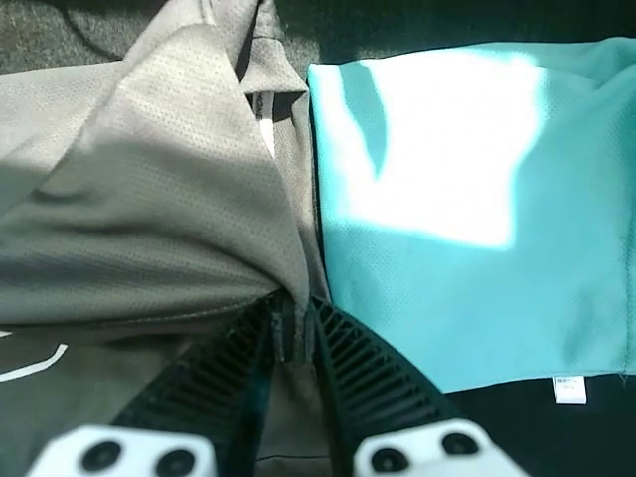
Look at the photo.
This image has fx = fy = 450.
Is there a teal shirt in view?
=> Yes
